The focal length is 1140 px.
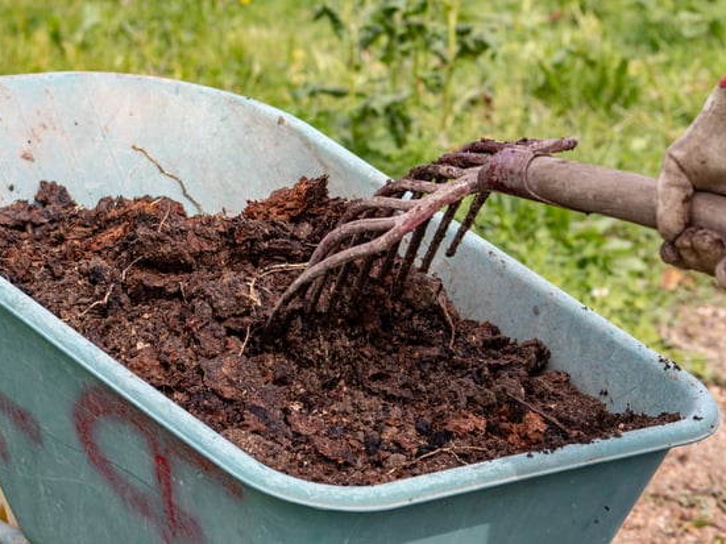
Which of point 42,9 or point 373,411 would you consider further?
point 42,9

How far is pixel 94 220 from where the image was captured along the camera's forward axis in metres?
2.65

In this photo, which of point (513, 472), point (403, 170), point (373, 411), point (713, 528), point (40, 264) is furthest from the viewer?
point (403, 170)

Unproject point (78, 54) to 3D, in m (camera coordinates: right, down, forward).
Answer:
(-1.16, -0.89, 4.67)

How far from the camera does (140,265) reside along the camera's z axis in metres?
2.37

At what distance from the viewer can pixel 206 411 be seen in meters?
1.96

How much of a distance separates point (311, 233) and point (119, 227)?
0.44 meters

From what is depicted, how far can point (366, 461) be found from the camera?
189cm

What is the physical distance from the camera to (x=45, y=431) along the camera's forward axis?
199cm

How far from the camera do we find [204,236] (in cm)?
244

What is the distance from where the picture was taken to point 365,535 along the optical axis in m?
1.61

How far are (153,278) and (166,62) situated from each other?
2761mm

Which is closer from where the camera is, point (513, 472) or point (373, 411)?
point (513, 472)

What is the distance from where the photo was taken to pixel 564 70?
492cm

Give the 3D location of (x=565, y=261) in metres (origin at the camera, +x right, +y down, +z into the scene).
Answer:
(0.70, -0.04, 3.93)

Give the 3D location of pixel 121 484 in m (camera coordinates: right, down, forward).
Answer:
(-0.39, 0.35, 1.86)

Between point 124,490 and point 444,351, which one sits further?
point 444,351

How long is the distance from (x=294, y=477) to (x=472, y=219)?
2.39ft

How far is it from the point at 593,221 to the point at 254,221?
197 cm

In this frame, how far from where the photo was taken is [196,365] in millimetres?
2067

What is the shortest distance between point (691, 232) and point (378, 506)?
56cm

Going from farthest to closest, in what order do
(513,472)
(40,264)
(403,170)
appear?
1. (403,170)
2. (40,264)
3. (513,472)

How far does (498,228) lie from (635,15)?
236 cm
